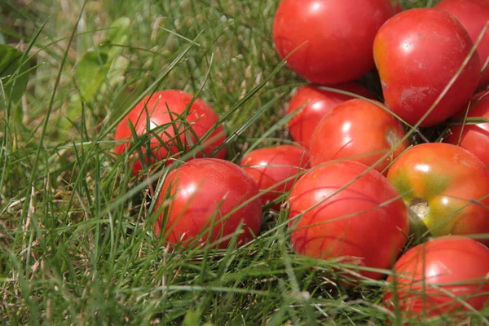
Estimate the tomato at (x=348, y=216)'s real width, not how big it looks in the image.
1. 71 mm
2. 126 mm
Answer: 1
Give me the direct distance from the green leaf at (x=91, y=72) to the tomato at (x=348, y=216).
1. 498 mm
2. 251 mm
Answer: 2
